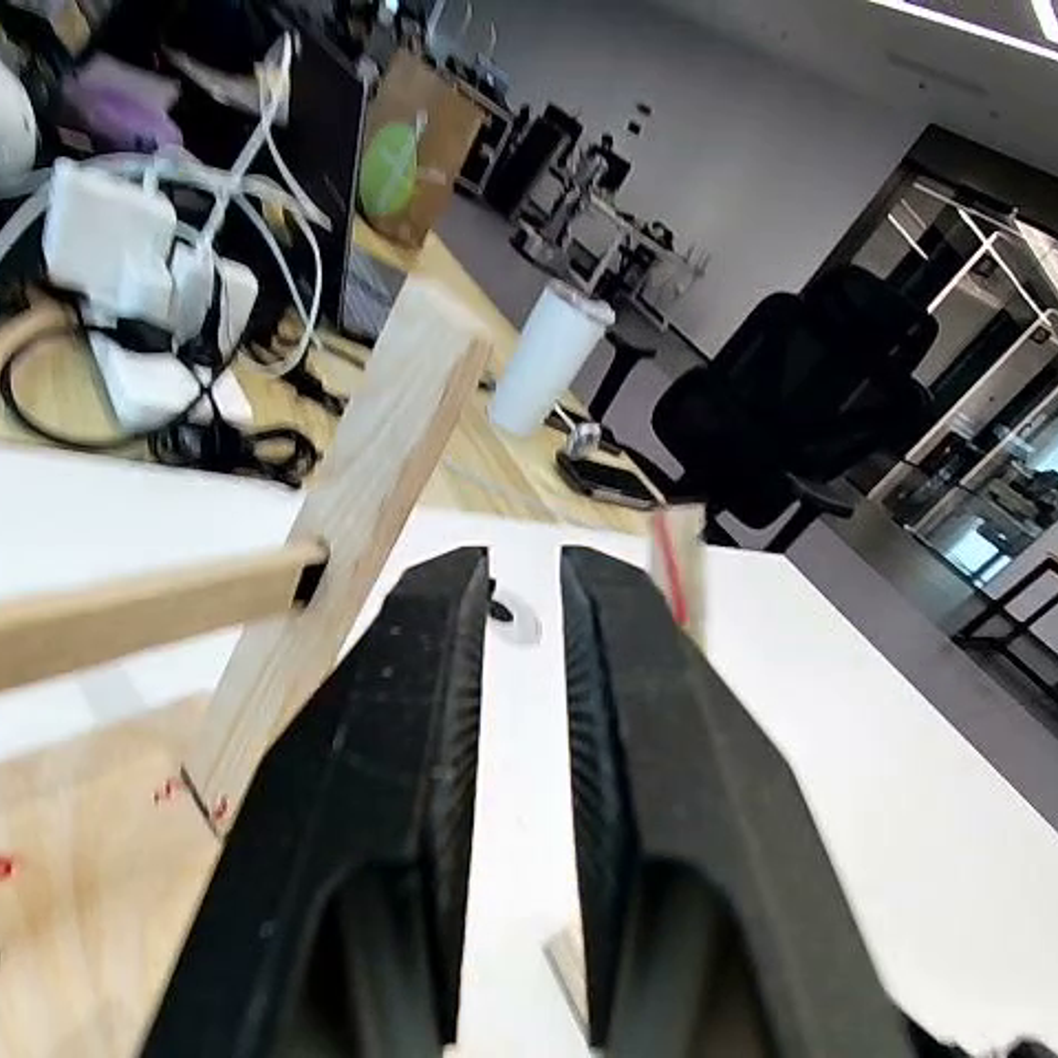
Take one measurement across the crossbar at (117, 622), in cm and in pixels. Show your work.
True span ≈ 2.4 cm
Endpoints: (110, 579), (124, 655)
Span in the image = √((124 − 110)² + (655 − 579)²) = 77 px
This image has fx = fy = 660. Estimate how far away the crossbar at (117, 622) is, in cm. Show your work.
Distance from the camera = focal length × true span ÷ span in the image = 660 × 2.4 ÷ 77 = 20.6 cm
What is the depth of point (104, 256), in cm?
49.0
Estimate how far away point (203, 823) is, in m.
0.28
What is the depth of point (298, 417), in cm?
63.1
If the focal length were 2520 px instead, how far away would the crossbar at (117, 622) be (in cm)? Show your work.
Distance from the camera = focal length × true span ÷ span in the image = 2520 × 2.4 ÷ 77 = 78.5 cm
